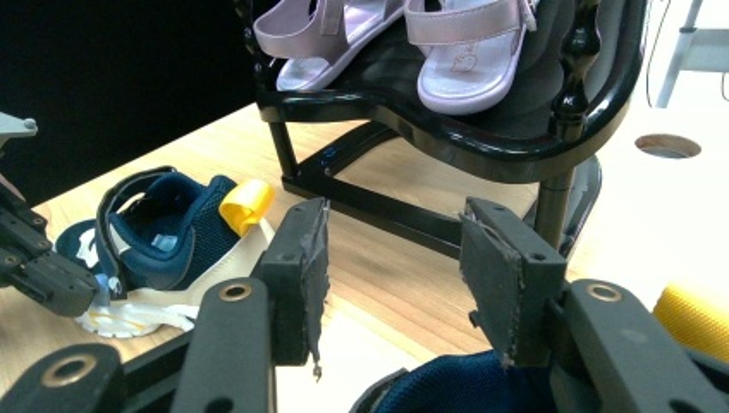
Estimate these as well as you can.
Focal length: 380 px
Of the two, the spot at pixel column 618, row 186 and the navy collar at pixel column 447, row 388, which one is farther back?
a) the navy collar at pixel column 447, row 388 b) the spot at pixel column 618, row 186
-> b
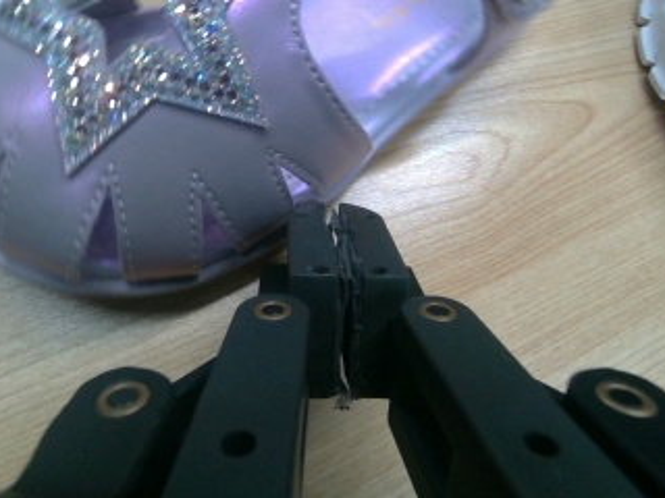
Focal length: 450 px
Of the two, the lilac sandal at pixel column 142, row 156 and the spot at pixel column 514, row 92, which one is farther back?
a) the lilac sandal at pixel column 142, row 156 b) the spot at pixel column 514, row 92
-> b
